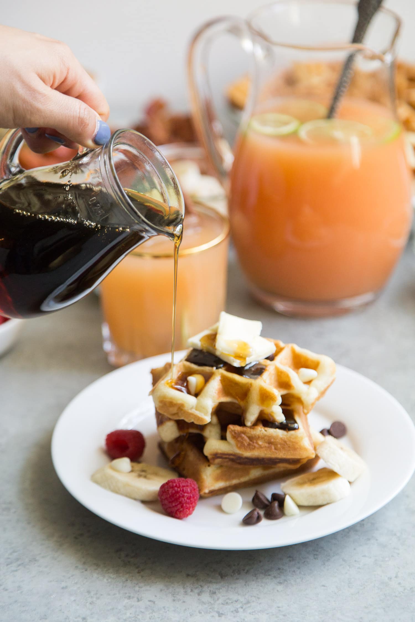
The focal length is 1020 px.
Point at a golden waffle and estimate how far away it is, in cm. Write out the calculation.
Position in the image: (243, 388)
Edges: (153, 399), (334, 376)
Size in pixels = √((334 − 153)² + (399 − 376)²) = 182 px
Actual size ≈ 9.8 cm
Distance = focal length × actual size ÷ size in pixels = 1020 × 9.8 ÷ 182 = 54.9 cm
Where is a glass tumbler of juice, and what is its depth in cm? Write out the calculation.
Position in the image: (154, 289)
Edges: (108, 360), (228, 221)
Size in pixels = √((228 − 108)² + (360 − 221)²) = 184 px
Actual size ≈ 12.2 cm
Distance = focal length × actual size ÷ size in pixels = 1020 × 12.2 ÷ 184 = 67.6 cm
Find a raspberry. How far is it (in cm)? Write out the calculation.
Position in the image: (178, 497)
Edges: (170, 515), (188, 478)
Size in pixels = √((188 − 170)² + (515 − 478)²) = 41 px
Actual size ≈ 2.2 cm
Distance = focal length × actual size ÷ size in pixels = 1020 × 2.2 ÷ 41 = 54.7 cm
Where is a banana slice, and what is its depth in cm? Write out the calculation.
Position in the image: (134, 480)
Edges: (91, 479), (176, 476)
Size in pixels = √((176 − 91)² + (479 − 476)²) = 85 px
Actual size ≈ 4.6 cm
Distance = focal length × actual size ÷ size in pixels = 1020 × 4.6 ÷ 85 = 55.2 cm
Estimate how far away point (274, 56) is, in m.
0.679
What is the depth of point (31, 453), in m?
0.610
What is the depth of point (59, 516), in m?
0.558
